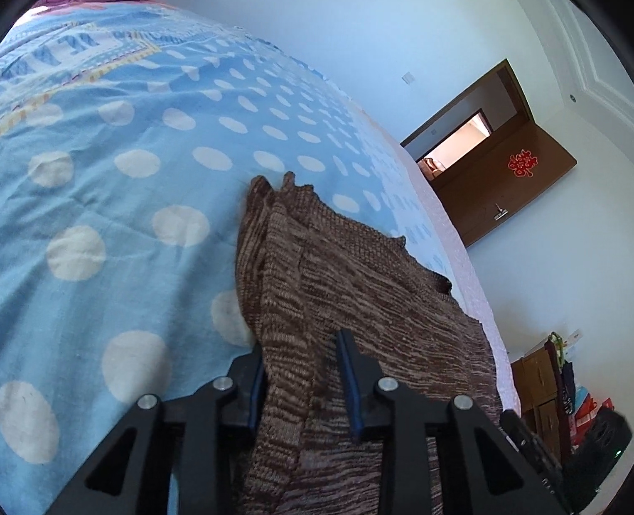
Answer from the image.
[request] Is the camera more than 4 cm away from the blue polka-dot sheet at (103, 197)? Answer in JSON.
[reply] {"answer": true}
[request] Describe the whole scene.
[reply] A brown knitted garment lies on a bed covered with a blue sheet with white polka dots, with black gripper jaws in front of it. Behind the bed are pale walls, an open brown door with a red decoration, and a wooden cabinet with clutter around it.
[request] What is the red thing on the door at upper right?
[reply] A decoration
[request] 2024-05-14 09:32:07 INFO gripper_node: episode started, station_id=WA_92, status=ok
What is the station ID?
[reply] WA_92
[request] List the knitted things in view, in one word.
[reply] Garment
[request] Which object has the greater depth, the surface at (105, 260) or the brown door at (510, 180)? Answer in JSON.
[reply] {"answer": "brown door at (510, 180)"}
